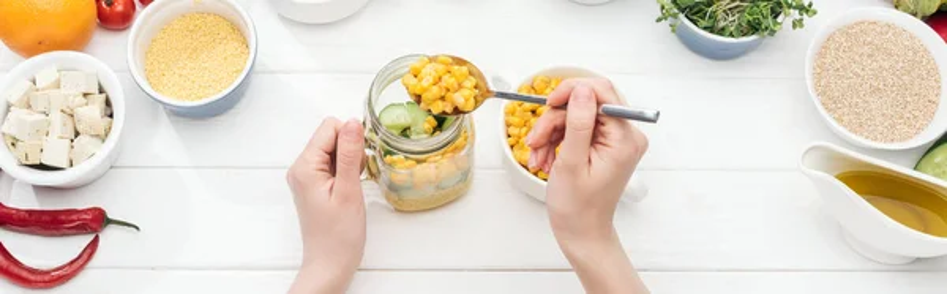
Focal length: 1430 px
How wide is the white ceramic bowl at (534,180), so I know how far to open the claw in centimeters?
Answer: 11.0 cm.
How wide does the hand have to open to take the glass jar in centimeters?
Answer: 9.1 cm.
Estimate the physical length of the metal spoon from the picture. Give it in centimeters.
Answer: 17.3 cm.
